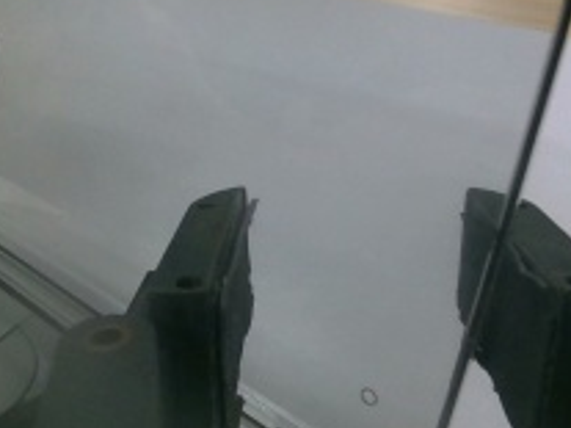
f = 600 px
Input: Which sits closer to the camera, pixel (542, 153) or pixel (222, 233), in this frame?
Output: pixel (222, 233)
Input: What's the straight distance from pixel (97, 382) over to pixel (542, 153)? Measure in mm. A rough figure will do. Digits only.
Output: 214
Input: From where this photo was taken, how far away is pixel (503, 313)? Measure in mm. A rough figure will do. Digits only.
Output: 80
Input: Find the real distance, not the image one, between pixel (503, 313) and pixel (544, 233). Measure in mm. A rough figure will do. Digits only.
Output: 12
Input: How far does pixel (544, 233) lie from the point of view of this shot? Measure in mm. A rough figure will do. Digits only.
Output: 81
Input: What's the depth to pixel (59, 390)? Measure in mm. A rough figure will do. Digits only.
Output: 61
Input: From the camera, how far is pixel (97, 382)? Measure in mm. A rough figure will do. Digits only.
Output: 63
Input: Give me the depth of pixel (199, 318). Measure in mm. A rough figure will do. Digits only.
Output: 72
